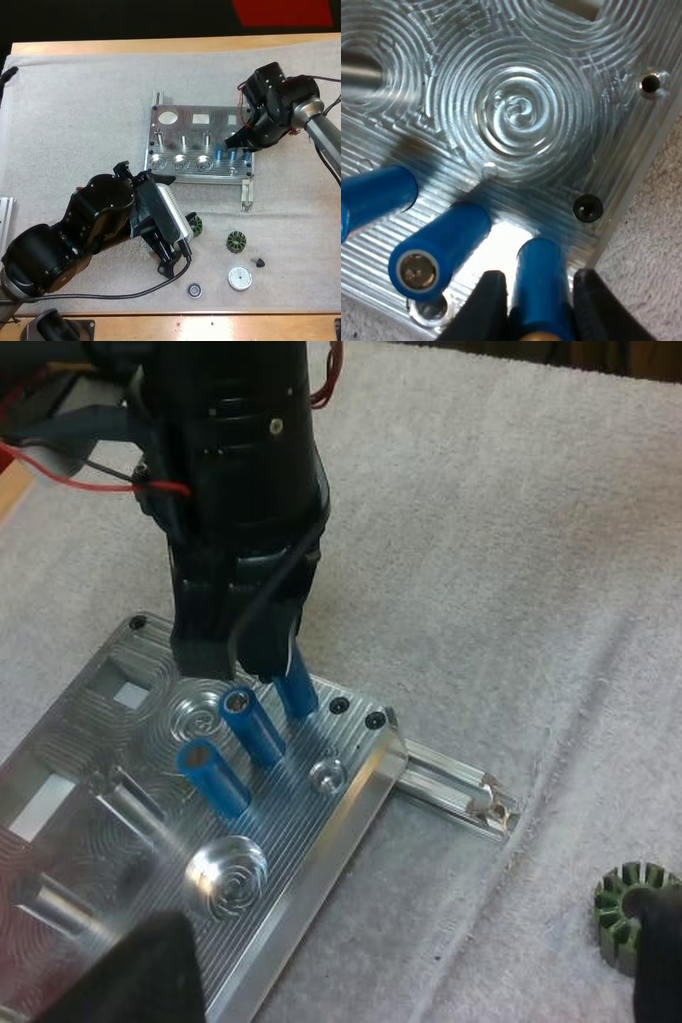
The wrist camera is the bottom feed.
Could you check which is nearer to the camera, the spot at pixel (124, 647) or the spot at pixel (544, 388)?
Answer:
the spot at pixel (124, 647)
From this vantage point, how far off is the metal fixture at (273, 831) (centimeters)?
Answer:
40.7 cm
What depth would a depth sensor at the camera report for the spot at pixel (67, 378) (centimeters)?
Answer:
31.9 cm
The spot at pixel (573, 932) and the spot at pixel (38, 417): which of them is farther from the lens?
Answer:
the spot at pixel (573, 932)
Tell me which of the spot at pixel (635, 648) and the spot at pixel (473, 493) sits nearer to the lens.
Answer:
the spot at pixel (635, 648)
